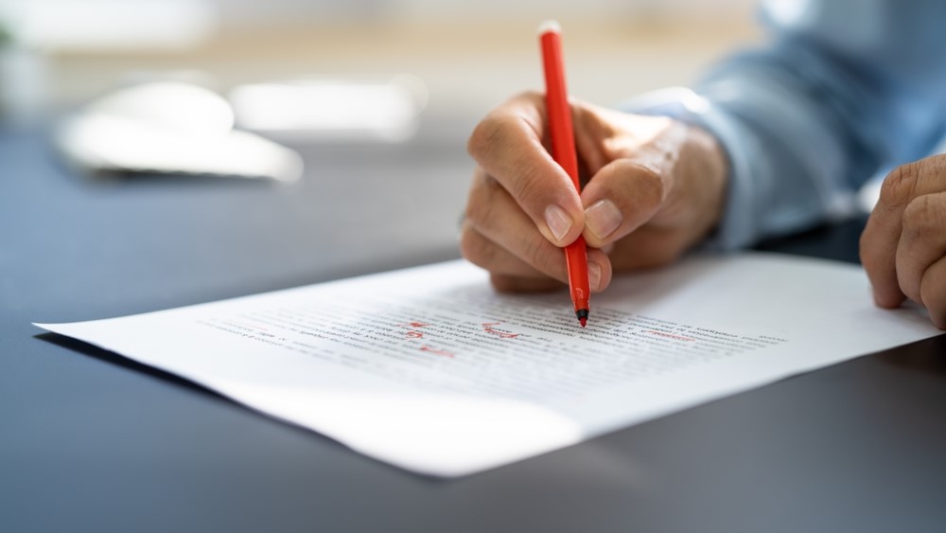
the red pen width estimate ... 1.0 cm
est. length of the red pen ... 13.8 cm
